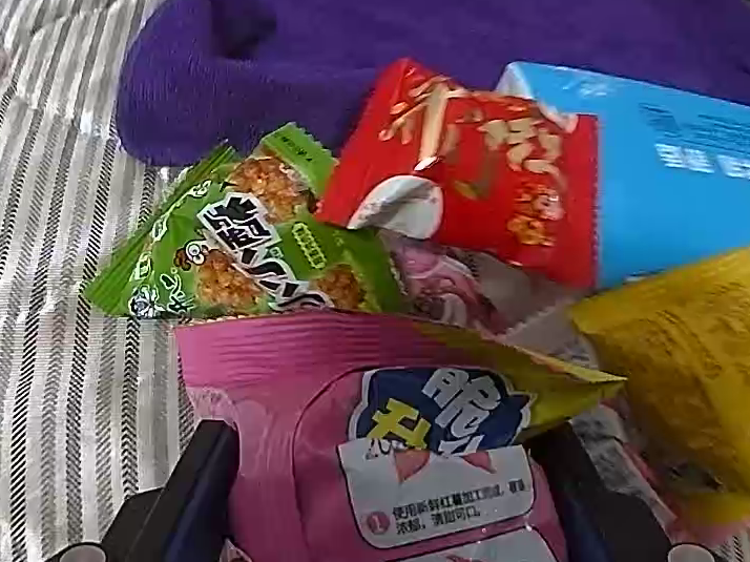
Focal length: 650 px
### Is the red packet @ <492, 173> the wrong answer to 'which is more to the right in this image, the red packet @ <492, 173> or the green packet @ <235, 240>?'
No.

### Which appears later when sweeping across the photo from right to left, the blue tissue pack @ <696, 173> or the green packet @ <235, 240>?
The green packet.

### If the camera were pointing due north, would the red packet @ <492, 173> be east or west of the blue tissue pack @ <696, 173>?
West.

